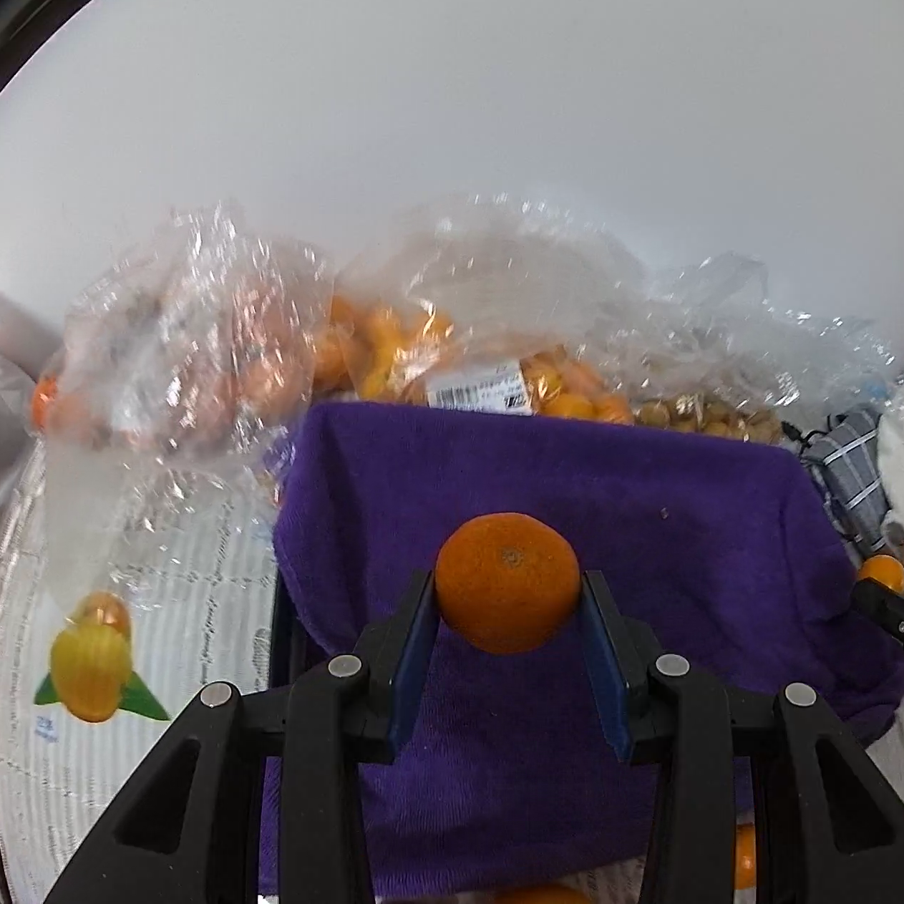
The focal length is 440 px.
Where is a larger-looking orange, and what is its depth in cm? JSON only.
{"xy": [507, 575], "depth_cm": 10.7}
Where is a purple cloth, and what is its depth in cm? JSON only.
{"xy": [714, 543], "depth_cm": 25.2}
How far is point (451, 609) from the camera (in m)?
0.107
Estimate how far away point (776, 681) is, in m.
0.194
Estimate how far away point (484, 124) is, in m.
0.216
